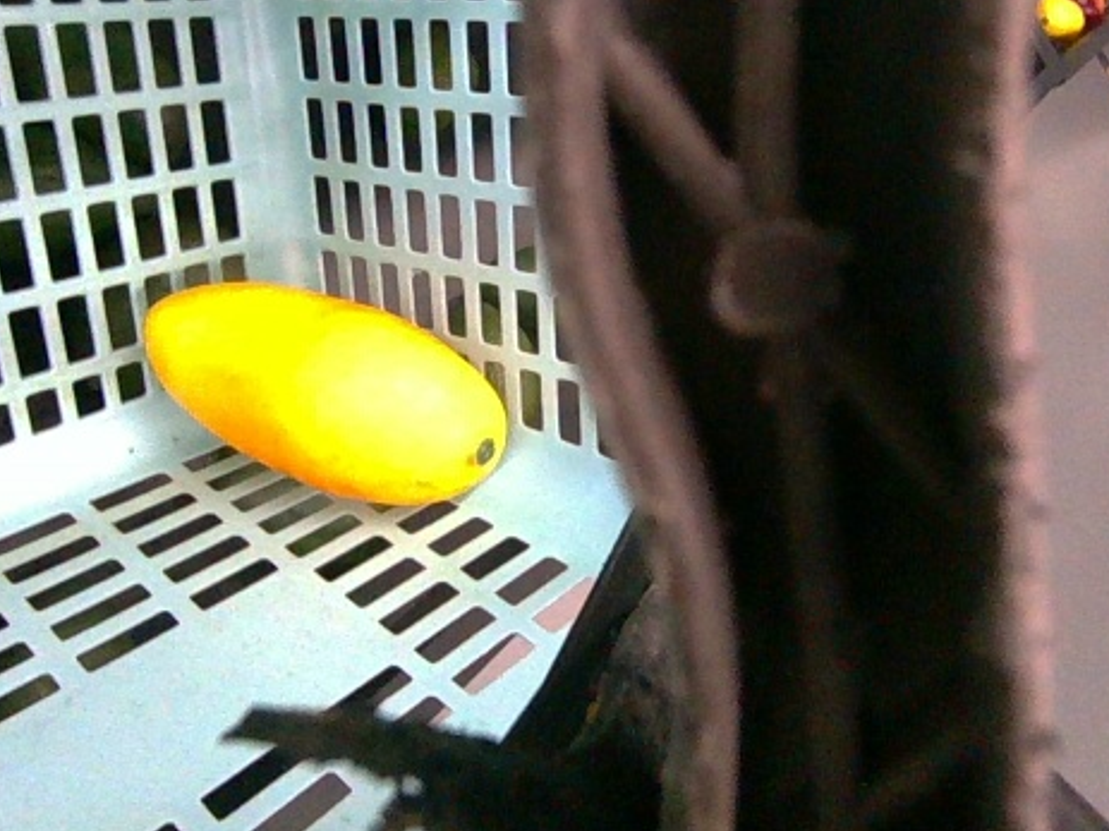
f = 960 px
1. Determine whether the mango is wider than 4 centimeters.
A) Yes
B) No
A
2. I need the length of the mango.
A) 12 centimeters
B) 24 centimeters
A
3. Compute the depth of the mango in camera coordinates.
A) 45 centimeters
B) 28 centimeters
B
